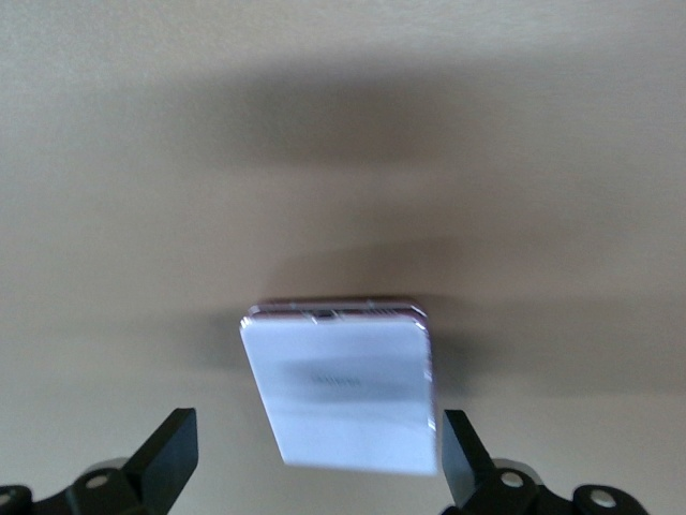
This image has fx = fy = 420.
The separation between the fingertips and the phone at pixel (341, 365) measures 25 millimeters.
